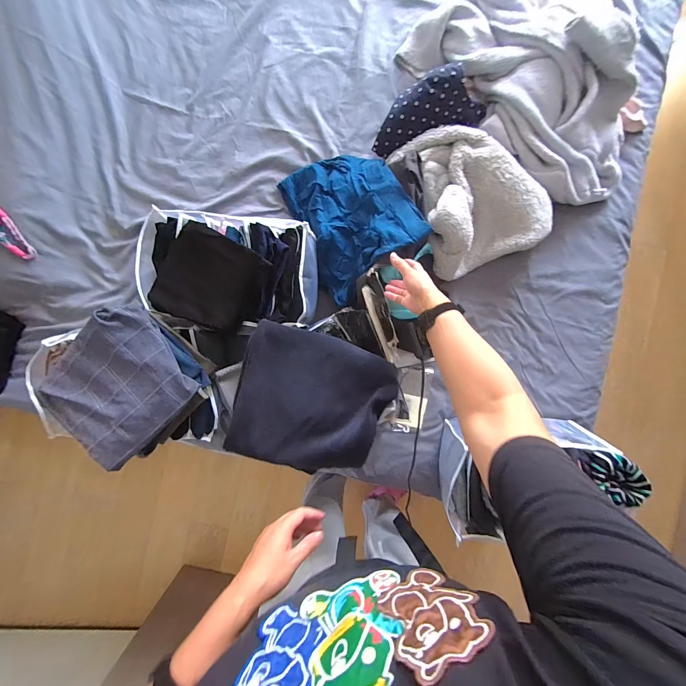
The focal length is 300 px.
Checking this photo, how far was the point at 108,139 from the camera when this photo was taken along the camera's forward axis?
0.88 metres

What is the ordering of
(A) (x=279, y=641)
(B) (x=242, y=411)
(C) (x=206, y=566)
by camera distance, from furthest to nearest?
(C) (x=206, y=566), (B) (x=242, y=411), (A) (x=279, y=641)

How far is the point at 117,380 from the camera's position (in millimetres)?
620

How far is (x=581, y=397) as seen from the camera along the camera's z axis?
861mm

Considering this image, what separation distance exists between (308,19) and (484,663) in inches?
55.46

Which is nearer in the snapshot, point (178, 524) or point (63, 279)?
point (63, 279)

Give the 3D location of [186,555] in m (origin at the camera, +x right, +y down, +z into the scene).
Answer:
(-0.747, 1.011, 1.417)

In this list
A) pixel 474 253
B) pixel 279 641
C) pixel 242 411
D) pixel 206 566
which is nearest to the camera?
pixel 279 641

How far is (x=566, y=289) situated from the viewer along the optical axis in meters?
0.88

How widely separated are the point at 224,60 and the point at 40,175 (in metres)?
0.62

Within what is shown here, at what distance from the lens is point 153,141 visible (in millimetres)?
896

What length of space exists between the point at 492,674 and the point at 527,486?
0.410ft

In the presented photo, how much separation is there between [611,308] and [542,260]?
0.842 ft

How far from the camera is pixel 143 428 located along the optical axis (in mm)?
626

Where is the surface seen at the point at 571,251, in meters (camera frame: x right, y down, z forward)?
(0.679, -0.272, 0.886)

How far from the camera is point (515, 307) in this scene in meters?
0.88

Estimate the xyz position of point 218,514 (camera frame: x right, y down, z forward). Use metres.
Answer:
(-0.581, 0.800, 1.387)

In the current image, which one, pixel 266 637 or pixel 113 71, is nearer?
pixel 266 637

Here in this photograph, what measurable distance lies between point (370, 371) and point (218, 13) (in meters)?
1.21

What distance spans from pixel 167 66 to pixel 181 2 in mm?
208

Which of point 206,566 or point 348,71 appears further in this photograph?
point 206,566

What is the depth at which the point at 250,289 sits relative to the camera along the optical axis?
25.83 inches

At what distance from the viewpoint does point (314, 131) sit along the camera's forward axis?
880 mm
